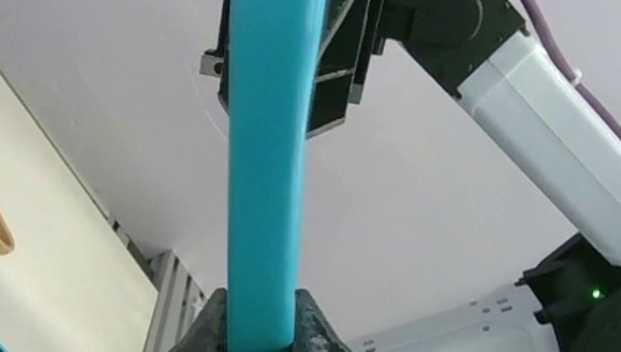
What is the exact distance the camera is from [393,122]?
0.734 m

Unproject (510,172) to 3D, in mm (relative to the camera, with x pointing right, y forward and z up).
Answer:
(238, 776, 3)

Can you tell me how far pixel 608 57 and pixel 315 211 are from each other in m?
0.363

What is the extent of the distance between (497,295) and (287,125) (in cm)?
42.3

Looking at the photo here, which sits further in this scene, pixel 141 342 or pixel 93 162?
pixel 93 162

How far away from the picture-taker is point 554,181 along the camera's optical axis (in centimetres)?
40.8

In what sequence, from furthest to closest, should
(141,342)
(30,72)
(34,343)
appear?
(30,72) → (141,342) → (34,343)

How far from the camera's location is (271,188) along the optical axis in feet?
0.302

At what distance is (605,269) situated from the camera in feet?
1.440

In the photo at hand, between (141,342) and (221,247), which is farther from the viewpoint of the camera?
(221,247)

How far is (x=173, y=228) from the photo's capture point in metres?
0.773

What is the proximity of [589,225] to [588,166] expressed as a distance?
42 millimetres

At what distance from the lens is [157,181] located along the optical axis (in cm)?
74.5

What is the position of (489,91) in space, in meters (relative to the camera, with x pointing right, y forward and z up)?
(0.104, 0.380, 0.048)

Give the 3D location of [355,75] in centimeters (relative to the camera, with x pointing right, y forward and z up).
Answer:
(2.0, 30.5, 4.7)

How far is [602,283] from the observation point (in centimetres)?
43.5

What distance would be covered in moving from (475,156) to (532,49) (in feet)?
1.303

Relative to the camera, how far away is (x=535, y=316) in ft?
1.470

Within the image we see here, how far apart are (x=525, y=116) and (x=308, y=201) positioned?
0.407m

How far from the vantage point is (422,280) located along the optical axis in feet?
2.733

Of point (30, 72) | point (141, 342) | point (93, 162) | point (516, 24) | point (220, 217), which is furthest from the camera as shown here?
point (220, 217)

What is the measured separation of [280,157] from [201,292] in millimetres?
745
